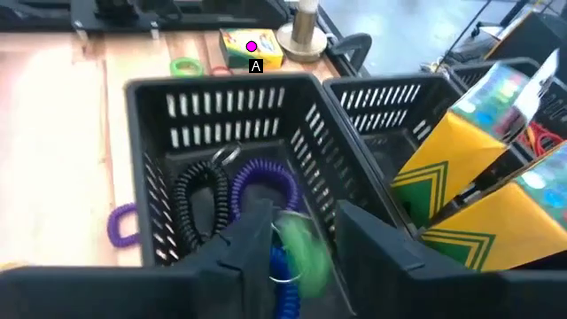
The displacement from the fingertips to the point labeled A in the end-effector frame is 62 millimetres to the left, 66 millimetres up and 428 millimetres forward.
